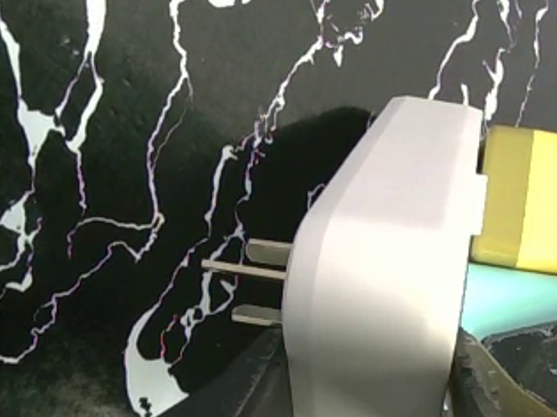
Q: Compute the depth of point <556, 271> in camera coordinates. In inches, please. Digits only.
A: 7.2
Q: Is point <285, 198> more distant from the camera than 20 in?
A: no
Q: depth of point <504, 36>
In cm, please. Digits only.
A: 29.4
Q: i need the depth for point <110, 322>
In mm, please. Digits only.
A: 169
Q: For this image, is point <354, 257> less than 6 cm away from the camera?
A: no
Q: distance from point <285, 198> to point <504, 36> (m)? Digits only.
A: 0.148
